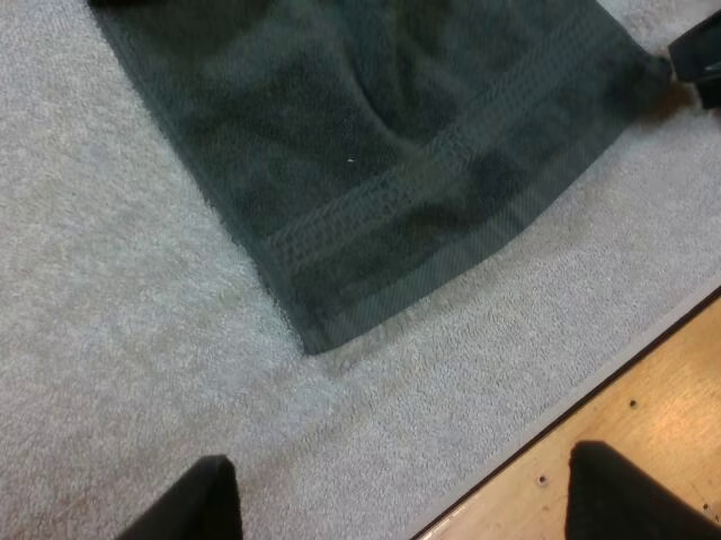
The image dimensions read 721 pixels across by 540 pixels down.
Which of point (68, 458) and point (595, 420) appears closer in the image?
point (68, 458)

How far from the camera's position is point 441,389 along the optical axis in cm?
36.6

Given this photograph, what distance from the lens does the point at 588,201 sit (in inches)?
15.93

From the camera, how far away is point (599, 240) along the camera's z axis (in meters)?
0.402

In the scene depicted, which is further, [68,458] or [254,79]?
[254,79]

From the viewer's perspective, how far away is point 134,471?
0.327 metres

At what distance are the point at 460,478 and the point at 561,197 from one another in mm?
171

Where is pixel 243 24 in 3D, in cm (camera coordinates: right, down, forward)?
(-7.2, -14.2, 38.0)

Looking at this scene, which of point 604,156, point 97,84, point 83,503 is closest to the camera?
point 83,503

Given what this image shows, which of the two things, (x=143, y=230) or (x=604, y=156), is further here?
(x=604, y=156)

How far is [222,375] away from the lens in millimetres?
343

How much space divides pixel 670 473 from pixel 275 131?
0.939 feet

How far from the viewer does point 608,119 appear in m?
0.416

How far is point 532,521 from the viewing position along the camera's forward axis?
0.360 metres

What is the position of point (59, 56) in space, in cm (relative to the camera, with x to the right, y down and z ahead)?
(-16.3, -11.7, 35.8)

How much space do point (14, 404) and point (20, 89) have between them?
6.24 inches

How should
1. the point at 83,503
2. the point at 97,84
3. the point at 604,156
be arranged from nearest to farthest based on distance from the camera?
the point at 83,503 < the point at 97,84 < the point at 604,156

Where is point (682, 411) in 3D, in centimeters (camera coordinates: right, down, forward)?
(17.3, 7.3, 39.0)

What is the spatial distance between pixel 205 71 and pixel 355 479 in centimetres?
22.9

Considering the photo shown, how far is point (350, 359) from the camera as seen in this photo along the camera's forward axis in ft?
1.180

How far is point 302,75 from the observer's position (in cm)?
37.9

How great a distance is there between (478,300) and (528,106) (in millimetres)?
121

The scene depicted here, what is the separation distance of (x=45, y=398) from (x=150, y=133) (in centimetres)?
14.2
